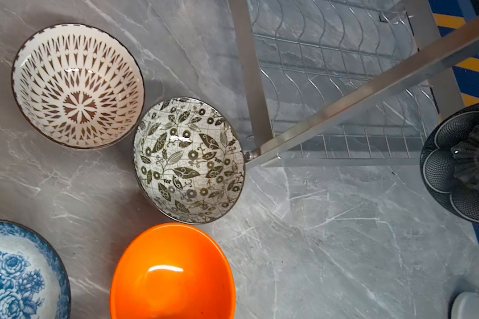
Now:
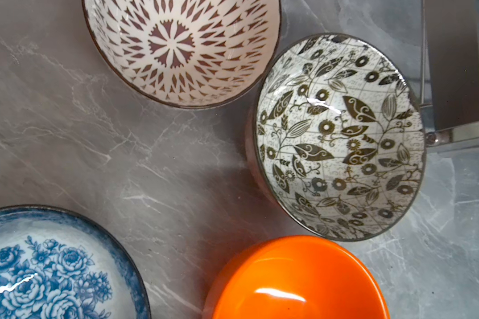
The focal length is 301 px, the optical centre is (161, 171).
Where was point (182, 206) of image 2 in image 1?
[96, 219]
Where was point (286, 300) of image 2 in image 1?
[171, 272]
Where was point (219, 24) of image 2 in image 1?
[112, 93]
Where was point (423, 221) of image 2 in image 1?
[270, 213]
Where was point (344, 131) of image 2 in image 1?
[204, 156]
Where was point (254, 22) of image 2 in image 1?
[131, 91]
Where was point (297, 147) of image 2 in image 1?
[175, 170]
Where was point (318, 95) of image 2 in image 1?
[184, 134]
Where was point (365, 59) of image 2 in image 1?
[203, 110]
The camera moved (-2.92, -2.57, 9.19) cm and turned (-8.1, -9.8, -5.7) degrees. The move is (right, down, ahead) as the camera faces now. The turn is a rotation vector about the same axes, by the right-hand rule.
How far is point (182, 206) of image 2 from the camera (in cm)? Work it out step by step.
Match in image 1: (96, 219)
Lens distortion: small
Without the rotation = (96, 219) rotated by (8.1, 9.8, 5.7) degrees = (147, 171)
Disparity in x = 147 - 182 = -35 px
Pixels from centre = 147 - 161 = -14 px
Depth = (focal length * move right - pixels from centre * move ahead) / disparity = (301 * (-2.92) - (-14) * 9.19) / (-35) = (-878.92 - (-128.66)) / (-35) = -750.26 / (-35) = 21.4 cm
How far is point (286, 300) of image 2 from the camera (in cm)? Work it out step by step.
Match in image 1: (171, 272)
Lens distortion: small, but non-square pixels can throw off triangulation
Depth by eye ≈ 19.8 cm
